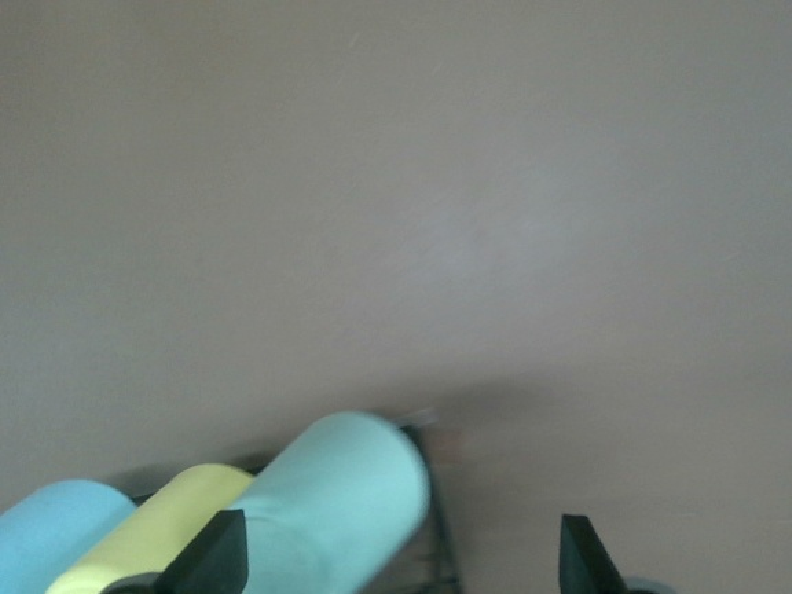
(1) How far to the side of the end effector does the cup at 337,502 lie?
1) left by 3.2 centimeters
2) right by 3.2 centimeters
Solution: 1
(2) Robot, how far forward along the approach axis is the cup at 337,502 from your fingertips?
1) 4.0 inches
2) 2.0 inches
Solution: 2
